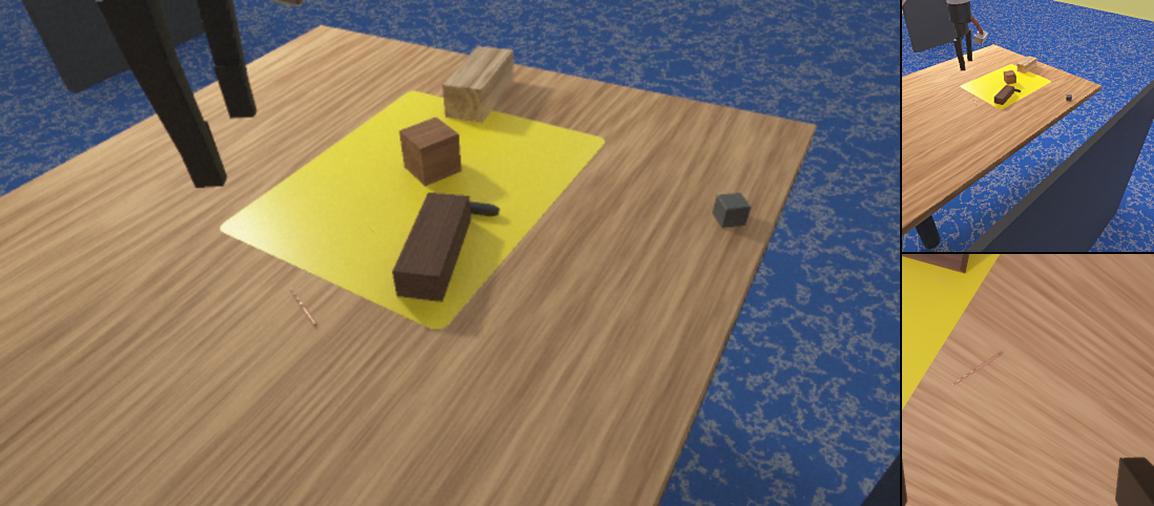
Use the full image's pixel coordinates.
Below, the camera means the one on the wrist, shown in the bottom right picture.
- the spot at 987,302 depth (centimeters): 26.5
- the spot at 1002,413 distance to camera (centimeters): 29.1
- the spot at 1089,373 observed depth (centimeters): 28.8
- d(the spot at 1062,335, the spot at 1089,373) (centimeters): 4.4
